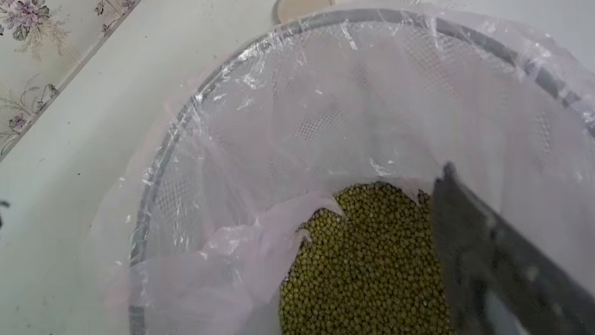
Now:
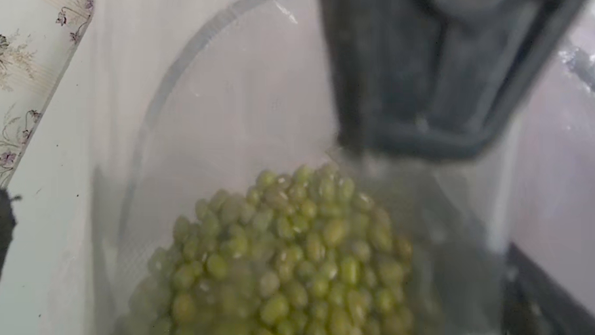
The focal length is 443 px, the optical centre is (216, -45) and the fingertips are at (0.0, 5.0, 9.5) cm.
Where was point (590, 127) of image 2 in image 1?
out of view
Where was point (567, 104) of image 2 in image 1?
[579, 159]
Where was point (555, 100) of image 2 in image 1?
[568, 152]
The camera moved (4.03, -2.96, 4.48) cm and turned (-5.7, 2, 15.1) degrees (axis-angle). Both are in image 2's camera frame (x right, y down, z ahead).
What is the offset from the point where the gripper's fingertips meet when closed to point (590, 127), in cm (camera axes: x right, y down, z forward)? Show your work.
Same point in image 1: out of view, so can't triangulate
Estimated depth ≈ 15.7 cm
Right of the camera ≈ 13.3 cm
Down from the camera ≈ 5.7 cm
Offset = (right, down, depth) − fingertips = (13.3, 5.7, 15.7) − (0.0, 5.0, 9.5) = (13.3, 0.7, 6.2) cm
Between the fingers? no
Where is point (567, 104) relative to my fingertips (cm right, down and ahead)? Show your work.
Same point in image 1: (579, 159)
Lens distortion: small
Corrected for the turn = (579, 159) rotated by (5.7, -2, -15.1) degrees = (577, 11)
Disparity in y = 11 − 104 = -93 px
Pixels from centre = 11 − (-45) = 56 px
Depth = (focal length × move down − pixels from centre × move ahead) ÷ disparity = (443 × (-2.96) − 56 × 4.48) ÷ (-93) = (-1311.28 − 250.88) ÷ (-93) = -1562.16 ÷ (-93) = 16.8 cm
Right of the camera ≈ 13.3 cm
Down from the camera ≈ 5.3 cm
Offset = (right, down, depth) − fingertips = (13.3, 5.3, 16.8) − (0.0, 5.0, 9.5) = (13.3, 0.3, 7.3) cm
Between the fingers? no
